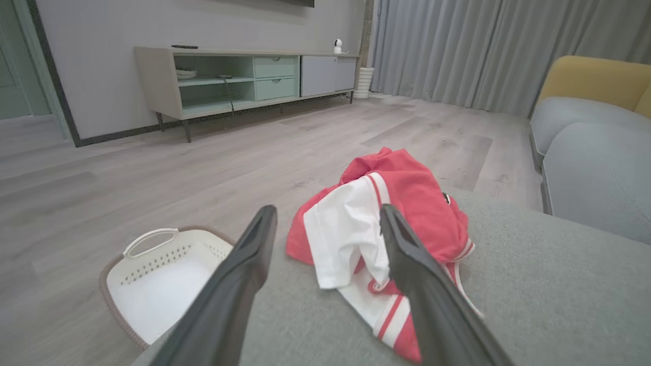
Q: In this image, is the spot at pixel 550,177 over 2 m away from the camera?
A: no
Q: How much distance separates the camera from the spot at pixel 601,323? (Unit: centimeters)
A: approx. 18.8 cm
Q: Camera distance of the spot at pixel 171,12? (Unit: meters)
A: approx. 1.595 m
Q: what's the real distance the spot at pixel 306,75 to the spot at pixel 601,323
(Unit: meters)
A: approx. 2.266 m
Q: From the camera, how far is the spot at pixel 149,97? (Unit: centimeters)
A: approx. 160.3 cm
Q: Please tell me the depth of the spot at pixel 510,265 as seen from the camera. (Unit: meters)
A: approx. 0.248 m
